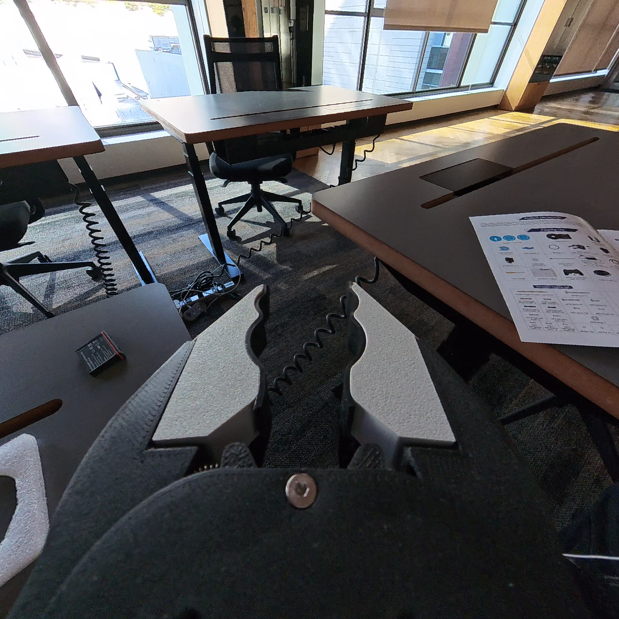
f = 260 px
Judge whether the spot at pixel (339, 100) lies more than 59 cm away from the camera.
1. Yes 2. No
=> 1. Yes
